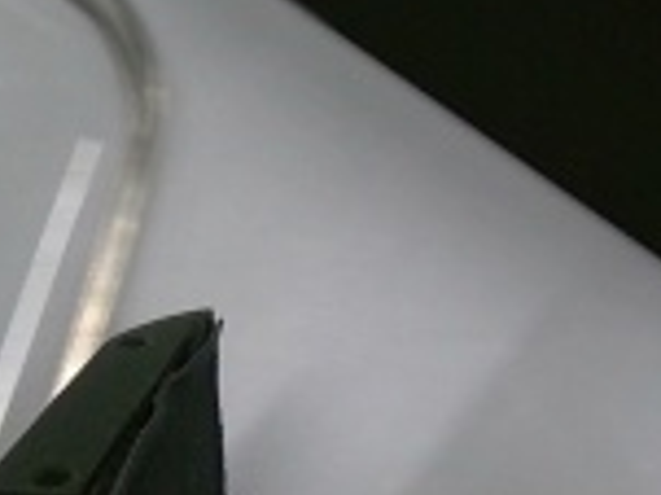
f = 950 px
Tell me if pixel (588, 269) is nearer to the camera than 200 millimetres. yes
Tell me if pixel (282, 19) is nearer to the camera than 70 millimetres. no
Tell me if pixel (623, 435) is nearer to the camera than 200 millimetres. yes
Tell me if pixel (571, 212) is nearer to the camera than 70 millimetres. no
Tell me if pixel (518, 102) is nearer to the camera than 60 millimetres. no
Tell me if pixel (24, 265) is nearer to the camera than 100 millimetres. no
